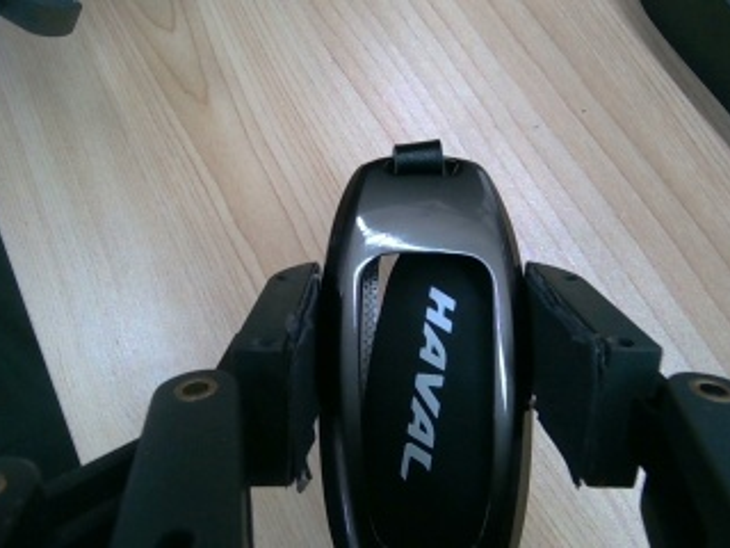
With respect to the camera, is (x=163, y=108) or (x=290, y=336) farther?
(x=163, y=108)

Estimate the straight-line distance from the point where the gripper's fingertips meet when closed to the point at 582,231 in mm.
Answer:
91

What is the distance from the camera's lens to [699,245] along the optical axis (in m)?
0.166

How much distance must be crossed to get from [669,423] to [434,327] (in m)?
0.037

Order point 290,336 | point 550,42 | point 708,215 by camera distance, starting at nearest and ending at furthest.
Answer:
point 290,336 → point 708,215 → point 550,42

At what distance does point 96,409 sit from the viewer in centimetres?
18.5

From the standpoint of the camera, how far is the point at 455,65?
7.56 inches

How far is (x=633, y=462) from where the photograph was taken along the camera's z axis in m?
0.070

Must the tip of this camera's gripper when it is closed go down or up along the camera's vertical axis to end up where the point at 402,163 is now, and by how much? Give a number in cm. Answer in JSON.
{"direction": "up", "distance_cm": 2.8}

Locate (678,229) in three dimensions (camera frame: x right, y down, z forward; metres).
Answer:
(0.109, -0.015, 0.168)

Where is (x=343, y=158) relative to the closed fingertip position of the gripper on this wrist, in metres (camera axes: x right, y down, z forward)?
(-0.020, -0.051, 0.079)

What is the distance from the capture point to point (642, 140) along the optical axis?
0.176m

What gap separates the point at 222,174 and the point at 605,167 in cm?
14.4

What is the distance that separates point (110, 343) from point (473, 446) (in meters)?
0.156

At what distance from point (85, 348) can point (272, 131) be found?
109 millimetres

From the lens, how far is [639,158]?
0.573 ft

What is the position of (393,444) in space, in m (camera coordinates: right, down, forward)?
(0.005, 0.029, 0.085)

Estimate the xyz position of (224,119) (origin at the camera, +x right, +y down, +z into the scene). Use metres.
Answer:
(-0.056, -0.062, 0.201)

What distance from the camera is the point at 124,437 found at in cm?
18.1

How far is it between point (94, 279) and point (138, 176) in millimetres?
44

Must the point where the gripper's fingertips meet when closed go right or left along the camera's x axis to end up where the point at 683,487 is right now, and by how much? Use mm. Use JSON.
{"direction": "right", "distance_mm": 26}

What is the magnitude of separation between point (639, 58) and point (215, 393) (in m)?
0.195

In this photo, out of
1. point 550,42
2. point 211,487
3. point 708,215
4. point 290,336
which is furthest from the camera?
point 550,42

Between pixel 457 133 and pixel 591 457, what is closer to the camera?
pixel 591 457

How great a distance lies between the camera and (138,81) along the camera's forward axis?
0.211 m

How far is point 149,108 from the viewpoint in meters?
0.207

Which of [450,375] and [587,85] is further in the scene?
[587,85]
